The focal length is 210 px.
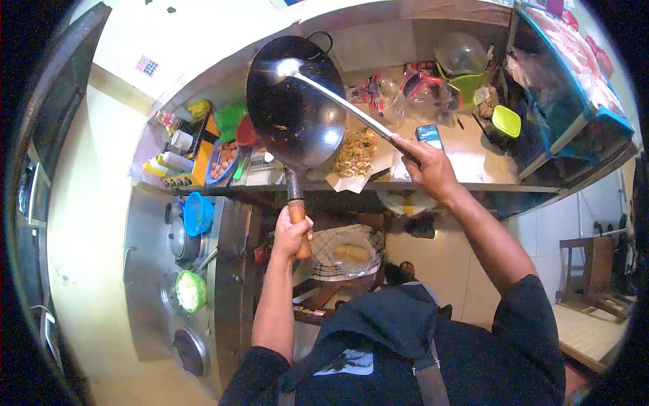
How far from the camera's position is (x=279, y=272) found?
0.418 meters

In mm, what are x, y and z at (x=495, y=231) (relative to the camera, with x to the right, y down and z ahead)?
(271, 46, 266)

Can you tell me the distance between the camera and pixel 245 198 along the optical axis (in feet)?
3.473

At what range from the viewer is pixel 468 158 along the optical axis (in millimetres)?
562

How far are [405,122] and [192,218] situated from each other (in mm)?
1077

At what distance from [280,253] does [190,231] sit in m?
0.814

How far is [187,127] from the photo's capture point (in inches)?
34.22

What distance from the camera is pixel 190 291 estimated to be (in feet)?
2.626

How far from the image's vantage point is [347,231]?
39.59 inches

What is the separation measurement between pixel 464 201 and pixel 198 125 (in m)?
1.182

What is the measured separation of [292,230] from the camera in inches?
16.80

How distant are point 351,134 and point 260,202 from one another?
72.7 cm

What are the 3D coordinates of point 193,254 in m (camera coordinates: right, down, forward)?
(-0.757, 0.273, 0.939)

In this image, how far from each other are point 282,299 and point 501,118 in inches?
29.95

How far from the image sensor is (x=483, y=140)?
55.3 centimetres

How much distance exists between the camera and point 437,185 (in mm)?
318

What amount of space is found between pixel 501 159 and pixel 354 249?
747 mm

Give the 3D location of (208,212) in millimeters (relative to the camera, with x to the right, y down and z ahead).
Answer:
(-626, 43, 931)
